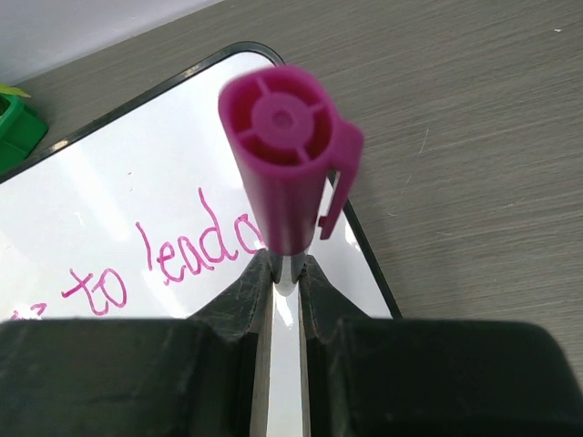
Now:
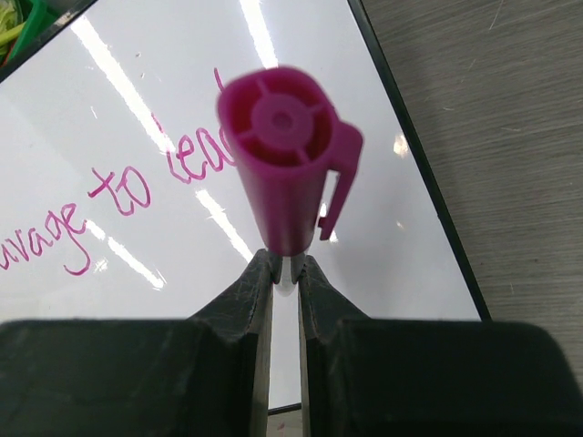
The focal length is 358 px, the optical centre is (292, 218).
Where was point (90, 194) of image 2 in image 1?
[64, 294]
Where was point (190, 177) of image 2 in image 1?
[169, 279]
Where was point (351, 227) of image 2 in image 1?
hidden
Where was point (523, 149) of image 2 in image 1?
[455, 250]
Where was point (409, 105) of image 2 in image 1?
[360, 210]
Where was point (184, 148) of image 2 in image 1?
[165, 253]
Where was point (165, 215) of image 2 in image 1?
[139, 314]
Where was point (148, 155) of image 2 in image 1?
[128, 258]
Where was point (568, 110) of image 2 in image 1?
[485, 220]
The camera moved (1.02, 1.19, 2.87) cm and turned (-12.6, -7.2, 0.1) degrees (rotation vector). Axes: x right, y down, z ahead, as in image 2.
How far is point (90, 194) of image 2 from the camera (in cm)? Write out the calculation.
Same point in image 1: (64, 294)
Lens distortion: small
Corrected for the turn = (64, 294) rotated by (12.6, 7.2, -0.1) degrees = (127, 212)
Disparity in x = 127 − 90 = 37 px
Pixels from centre = 127 − 292 = -165 px
Depth = (focal length × move right − pixels from centre × move ahead) / disparity = (358 × 1.02 − (-165) × 2.87) / 37 = (365.16 − (-473.55)) / 37 = 838.71 / 37 = 22.7 cm
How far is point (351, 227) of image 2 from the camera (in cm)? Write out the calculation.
Same point in image 1: hidden, so can't triangulate
Depth ≈ 19.9 cm
